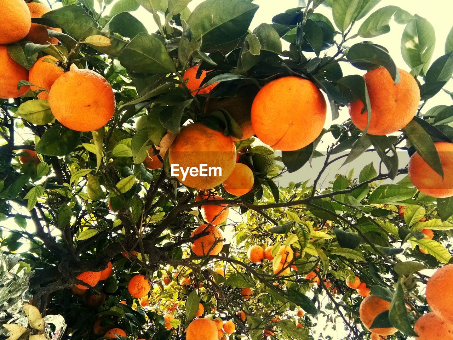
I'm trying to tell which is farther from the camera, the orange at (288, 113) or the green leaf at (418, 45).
green leaf

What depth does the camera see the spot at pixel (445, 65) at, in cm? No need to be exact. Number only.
44

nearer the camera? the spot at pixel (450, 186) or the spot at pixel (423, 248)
spot at pixel (450, 186)

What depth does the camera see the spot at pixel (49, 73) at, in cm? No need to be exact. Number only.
46

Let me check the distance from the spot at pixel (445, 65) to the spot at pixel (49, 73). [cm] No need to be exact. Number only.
47

